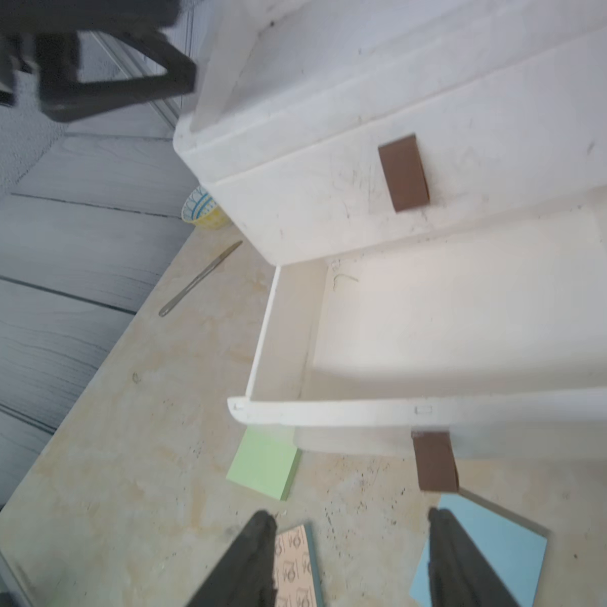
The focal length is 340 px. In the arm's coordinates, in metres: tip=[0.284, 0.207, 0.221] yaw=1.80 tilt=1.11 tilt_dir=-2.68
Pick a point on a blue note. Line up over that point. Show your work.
Blue note: pixel (500, 547)
Where the gripper would land: (477, 548)
Gap right in the image ~ 0.016 m
Gap up in the image ~ 0.000 m
Image right, in the arm's axes = (cos(yaw), sin(yaw)) = (cos(1.80), sin(1.80)) = (-0.227, 0.974)
Image up, in the arm's axes = (-sin(yaw), cos(yaw)) = (-0.974, -0.227)
Move = gap right * image right + gap up * image up = 0.016 * (-0.227, 0.974) + 0.000 * (-0.974, -0.227) = (-0.004, 0.016) m
Target = tip + move = (0.284, 0.207) + (-0.004, 0.016) = (0.280, 0.223) m
Distance to move = sqrt((-0.004)**2 + 0.016**2) = 0.016 m
Lined up before moving (within 0.02 m)? 0.016 < 0.02, so yes
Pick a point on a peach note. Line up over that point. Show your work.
Peach note: pixel (295, 557)
Where the gripper would land: (477, 548)
Gap right in the image ~ -0.153 m
Gap up in the image ~ -0.006 m
Image right, in the arm's axes = (cos(yaw), sin(yaw)) = (cos(1.80), sin(1.80)) = (-0.227, 0.974)
Image up, in the arm's axes = (-sin(yaw), cos(yaw)) = (-0.974, -0.227)
Move = gap right * image right + gap up * image up = -0.153 * (-0.227, 0.974) + (-0.006) * (-0.974, -0.227) = (0.041, -0.148) m
Target = tip + move = (0.284, 0.207) + (0.041, -0.148) = (0.325, 0.059) m
Distance to move = sqrt(0.041**2 + (-0.148)**2) = 0.154 m
Lined up before moving (within 0.02 m)? 0.154 >= 0.02, so no
